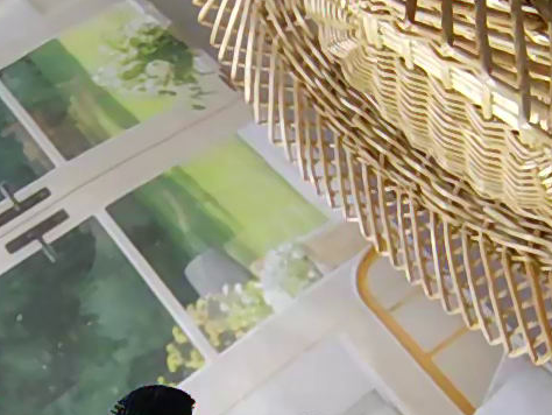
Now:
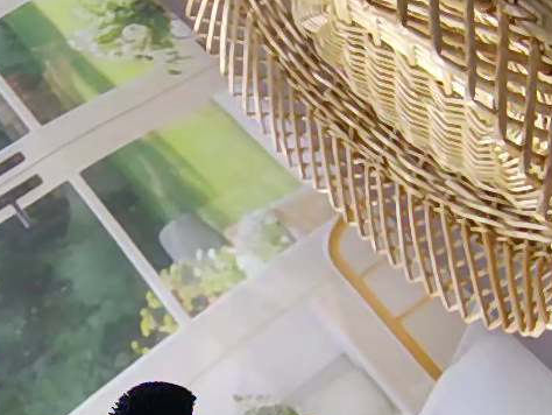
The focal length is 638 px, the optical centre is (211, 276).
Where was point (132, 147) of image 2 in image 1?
[156, 182]
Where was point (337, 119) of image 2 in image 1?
[366, 145]
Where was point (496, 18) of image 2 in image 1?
[548, 36]
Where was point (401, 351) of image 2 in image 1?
[432, 388]
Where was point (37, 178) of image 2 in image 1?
[63, 213]
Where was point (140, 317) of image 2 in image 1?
[166, 352]
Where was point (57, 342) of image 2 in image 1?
[83, 377]
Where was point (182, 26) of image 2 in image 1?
[205, 59]
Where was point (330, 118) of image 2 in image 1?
[359, 144]
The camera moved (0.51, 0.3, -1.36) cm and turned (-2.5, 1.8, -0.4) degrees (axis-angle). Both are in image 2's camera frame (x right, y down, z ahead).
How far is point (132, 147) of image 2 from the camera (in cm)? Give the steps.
Same point in image 1: (156, 182)
Lens distortion: small
Corrected for the turn = (156, 182) rotated by (2.5, -1.8, 0.4) degrees = (136, 153)
Parallax in y = 153 - 147 = 6 px, too small to triangulate
Depth ≈ 69.9 cm
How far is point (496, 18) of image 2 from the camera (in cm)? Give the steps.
Same point in image 1: (548, 36)
Lens distortion: small
Corrected for the turn = (548, 36) rotated by (2.5, -1.8, 0.4) degrees = (530, 10)
Parallax in x = 530 - 496 = 34 px
Pixels from centre = 530 - 211 = 319 px
Depth = (focal length × move right - pixels from centre × move ahead) / parallax = (638 × 0.51 - 319 × (-1.36)) / 34 = (325.38 - (-433.84)) / 34 = 759.22 / 34 = 22.3 cm
